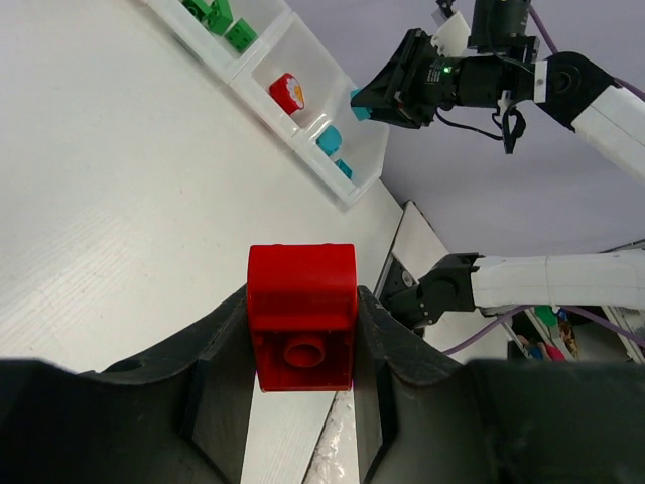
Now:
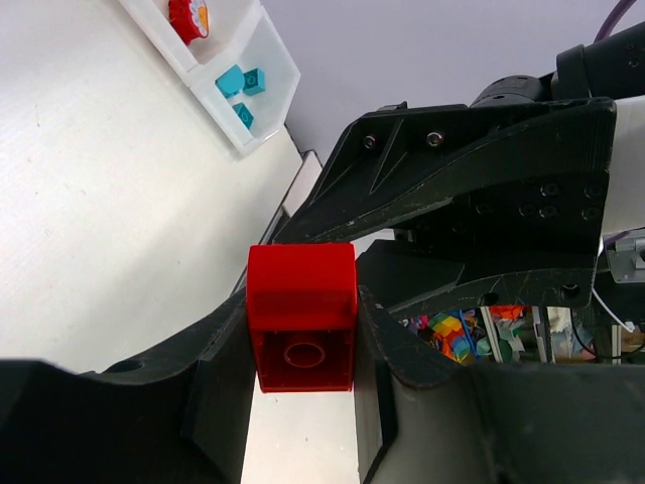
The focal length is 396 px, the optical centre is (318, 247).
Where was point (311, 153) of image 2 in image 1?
[410, 203]
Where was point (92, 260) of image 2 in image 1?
hidden
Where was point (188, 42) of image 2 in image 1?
[290, 114]
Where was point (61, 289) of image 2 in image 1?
hidden
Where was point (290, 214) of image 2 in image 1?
[401, 261]
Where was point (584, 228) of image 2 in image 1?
moved
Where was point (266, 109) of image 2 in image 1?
[363, 161]
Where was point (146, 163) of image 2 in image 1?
[266, 218]
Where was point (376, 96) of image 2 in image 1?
[467, 132]
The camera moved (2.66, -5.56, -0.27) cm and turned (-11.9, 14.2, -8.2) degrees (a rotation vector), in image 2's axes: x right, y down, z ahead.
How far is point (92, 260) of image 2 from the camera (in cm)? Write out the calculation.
Same point in image 1: hidden, so can't triangulate
Depth by eye ~ 37.3 cm
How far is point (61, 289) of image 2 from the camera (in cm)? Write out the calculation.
Same point in image 1: hidden, so can't triangulate
Depth by eye ~ 34.6 cm
